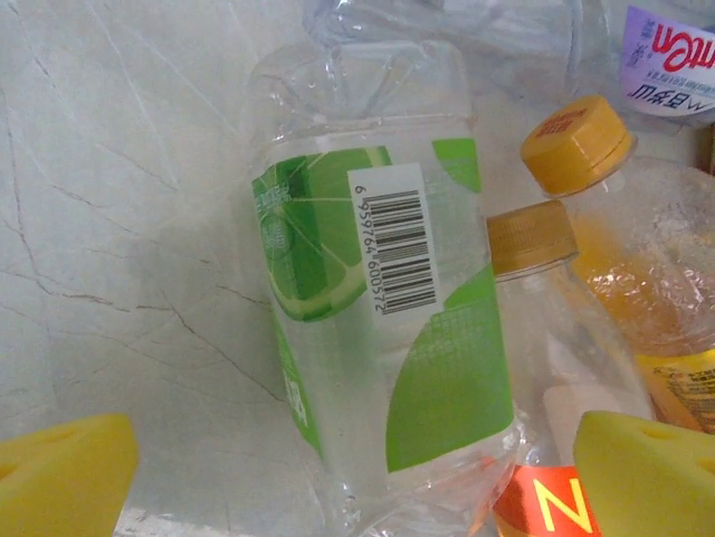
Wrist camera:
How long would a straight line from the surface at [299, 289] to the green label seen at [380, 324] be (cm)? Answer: 1.9 cm
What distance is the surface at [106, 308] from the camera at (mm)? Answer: 128 mm
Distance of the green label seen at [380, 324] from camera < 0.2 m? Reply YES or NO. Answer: YES
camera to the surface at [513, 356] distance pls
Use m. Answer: 0.131 m
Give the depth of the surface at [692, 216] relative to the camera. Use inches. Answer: 5.7 in
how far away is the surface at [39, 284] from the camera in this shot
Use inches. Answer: 4.8 in
